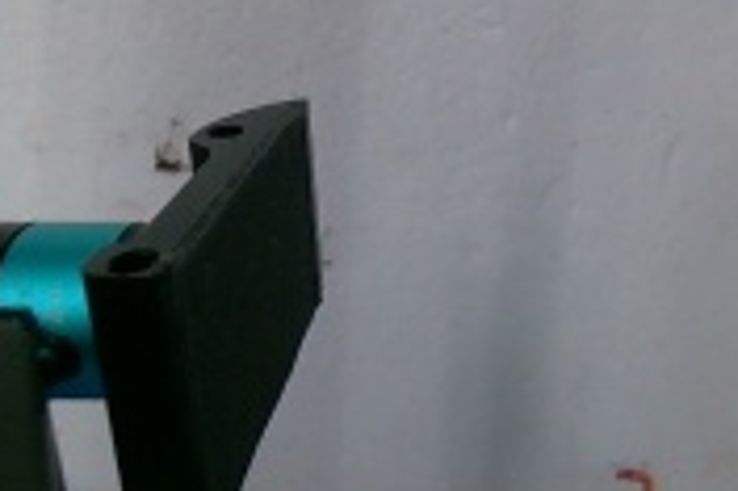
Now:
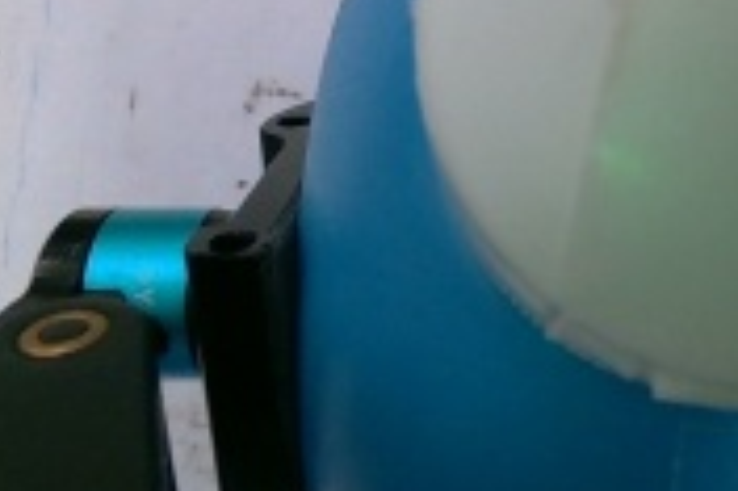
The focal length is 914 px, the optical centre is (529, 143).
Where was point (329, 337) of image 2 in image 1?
moved
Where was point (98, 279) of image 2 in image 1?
on the gripper
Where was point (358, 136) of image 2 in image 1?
moved
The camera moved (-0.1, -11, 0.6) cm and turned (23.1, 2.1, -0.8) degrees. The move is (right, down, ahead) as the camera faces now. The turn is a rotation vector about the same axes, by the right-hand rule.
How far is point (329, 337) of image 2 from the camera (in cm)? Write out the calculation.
Same point in image 1: it moved, so can't triangulate
Depth by eye: about 7.9 cm
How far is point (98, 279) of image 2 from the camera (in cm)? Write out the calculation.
Same point in image 1: it moves with the camera, so can't triangulate
Depth by eye: about 8.4 cm
